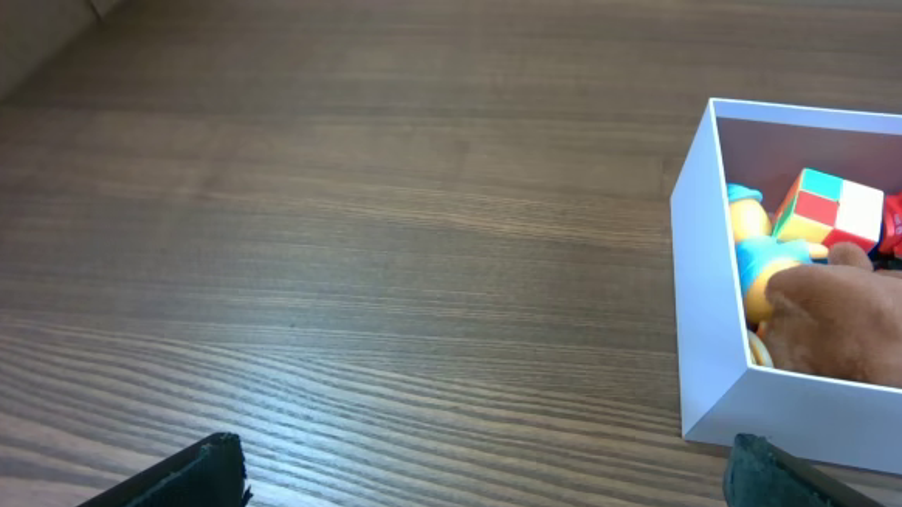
- How far in front of the end effector tip, along its axis, is the cube at pixel [829, 214] in cm?
- 22.6 centimeters
- What's the left-right separation from the fingertips to the cube at pixel [829, 214] in cm?
- 21.3 centimeters to the right
